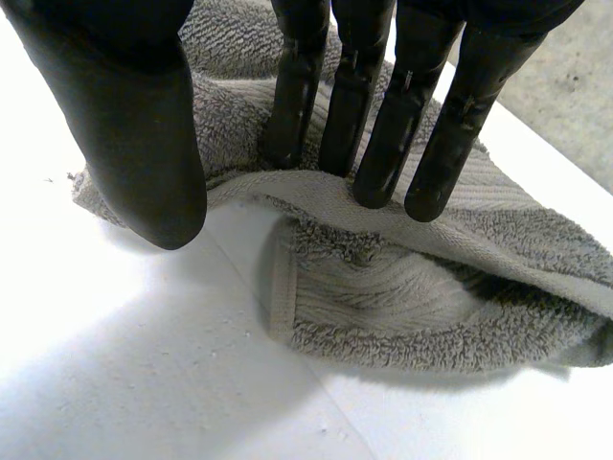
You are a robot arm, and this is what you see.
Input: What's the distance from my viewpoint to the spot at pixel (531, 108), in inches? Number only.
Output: 20.9
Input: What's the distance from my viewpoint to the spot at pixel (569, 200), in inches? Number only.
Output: 17.6
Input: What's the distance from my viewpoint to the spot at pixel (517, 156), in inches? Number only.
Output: 18.3
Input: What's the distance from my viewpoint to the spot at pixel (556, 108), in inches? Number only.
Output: 20.1
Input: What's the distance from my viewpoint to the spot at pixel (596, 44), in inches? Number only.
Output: 18.4
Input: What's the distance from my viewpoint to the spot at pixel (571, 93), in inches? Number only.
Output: 19.6
